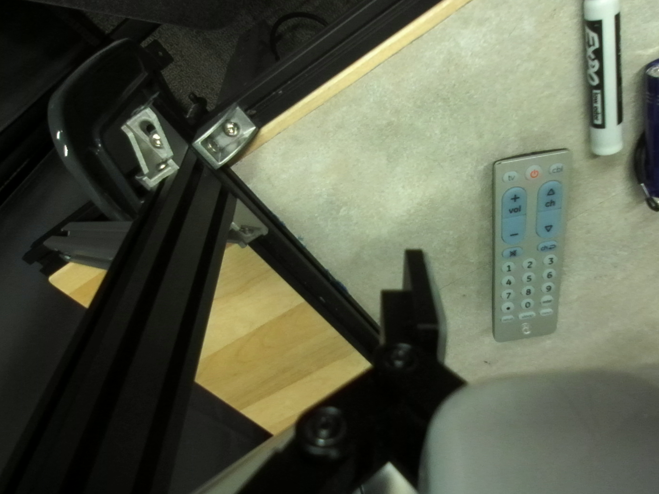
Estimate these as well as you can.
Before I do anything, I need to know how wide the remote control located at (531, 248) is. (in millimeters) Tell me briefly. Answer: Side to side, the width of the remote control located at (531, 248) is about 49 millimeters.
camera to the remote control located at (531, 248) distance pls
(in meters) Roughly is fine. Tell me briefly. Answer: The remote control located at (531, 248) is at a depth of 0.34 meters.
